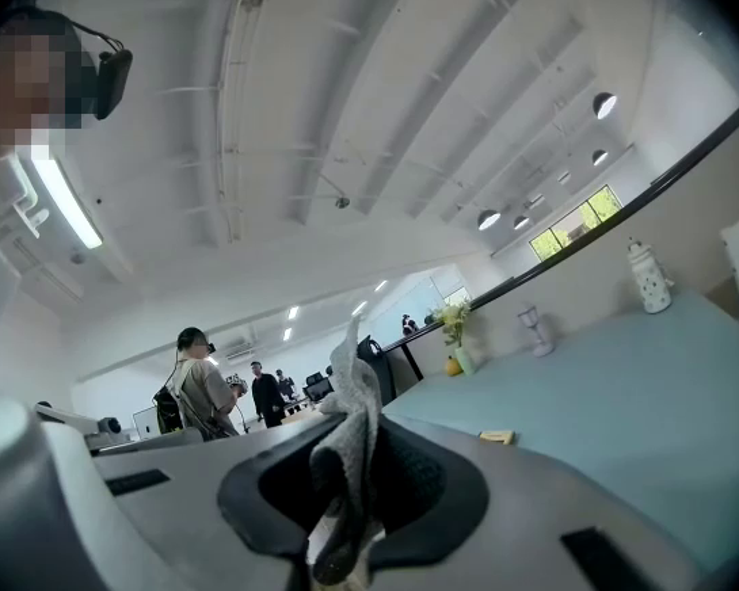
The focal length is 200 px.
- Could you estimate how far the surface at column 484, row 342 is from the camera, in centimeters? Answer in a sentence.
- Along the camera's viewing axis, the surface at column 484, row 342 is 78.8cm out.
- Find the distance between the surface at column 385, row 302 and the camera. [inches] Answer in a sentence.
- The surface at column 385, row 302 has a depth from the camera of 213.2in.
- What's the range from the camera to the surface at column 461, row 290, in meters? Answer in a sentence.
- From the lens, the surface at column 461, row 290 is about 4.957m away.
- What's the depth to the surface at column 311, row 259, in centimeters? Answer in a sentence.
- The surface at column 311, row 259 is at a depth of 304.3cm.
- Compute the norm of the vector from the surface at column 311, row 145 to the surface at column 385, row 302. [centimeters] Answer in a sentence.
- The surface at column 311, row 145 and the surface at column 385, row 302 sit about 397.3cm from each other.
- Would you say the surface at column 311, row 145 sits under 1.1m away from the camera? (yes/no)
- No
